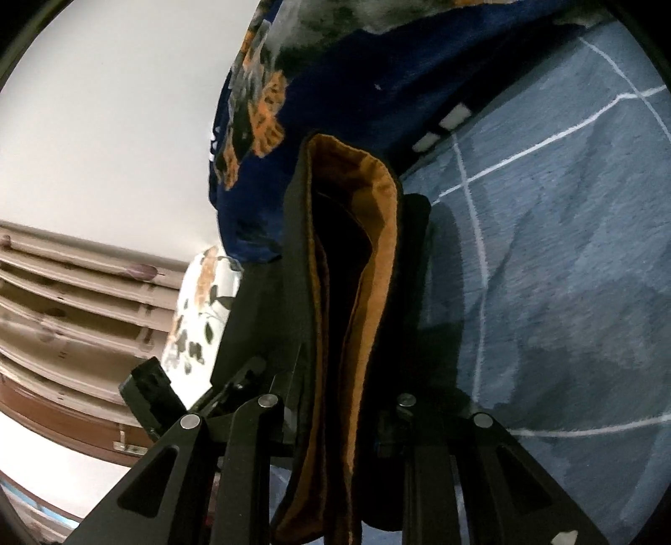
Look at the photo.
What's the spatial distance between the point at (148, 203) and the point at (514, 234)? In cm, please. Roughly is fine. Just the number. 69
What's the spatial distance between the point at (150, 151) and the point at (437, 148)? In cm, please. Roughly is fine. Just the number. 49
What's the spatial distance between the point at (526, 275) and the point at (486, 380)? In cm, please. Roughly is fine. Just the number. 5
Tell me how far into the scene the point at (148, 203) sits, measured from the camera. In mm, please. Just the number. 493
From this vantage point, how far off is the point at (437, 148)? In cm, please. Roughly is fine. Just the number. 14
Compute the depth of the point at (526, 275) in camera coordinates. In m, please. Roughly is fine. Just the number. 0.09
